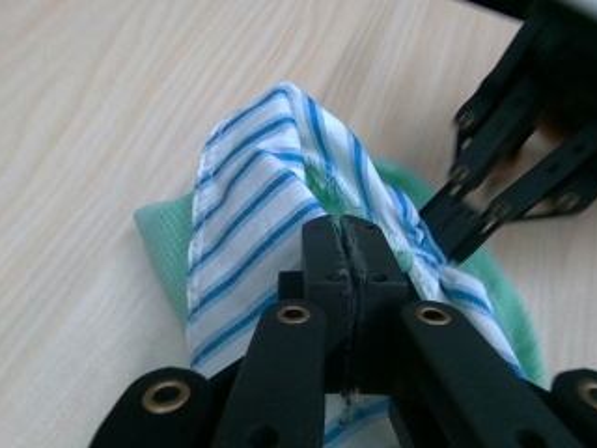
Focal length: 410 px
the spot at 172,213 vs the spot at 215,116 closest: spot at 172,213
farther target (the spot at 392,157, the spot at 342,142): spot at 392,157
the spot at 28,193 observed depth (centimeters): 20.0
